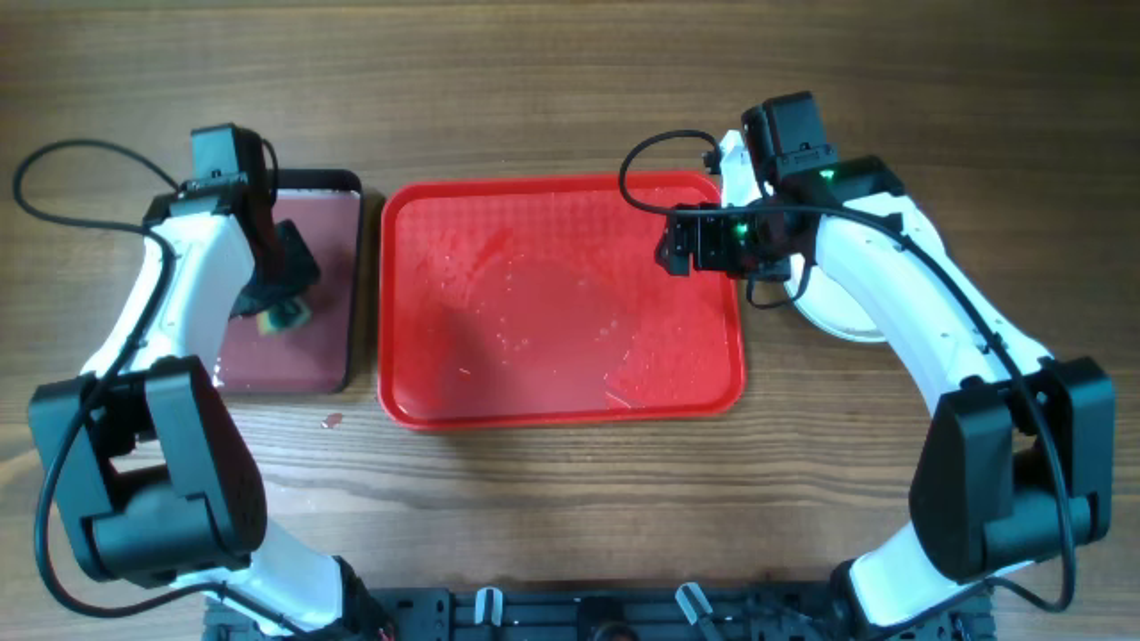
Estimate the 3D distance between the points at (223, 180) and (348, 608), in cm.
37.5
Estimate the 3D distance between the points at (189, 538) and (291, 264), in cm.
39.1
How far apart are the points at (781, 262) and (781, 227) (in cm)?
16.7
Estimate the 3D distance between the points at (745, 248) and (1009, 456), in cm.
33.4
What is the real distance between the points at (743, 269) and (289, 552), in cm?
46.0
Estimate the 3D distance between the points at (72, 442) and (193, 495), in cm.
6.9
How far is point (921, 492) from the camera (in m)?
0.49
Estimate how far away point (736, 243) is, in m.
0.74
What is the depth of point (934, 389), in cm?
48.0
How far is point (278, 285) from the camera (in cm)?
78.3
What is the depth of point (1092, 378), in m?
0.44
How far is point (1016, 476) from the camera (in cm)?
47.0
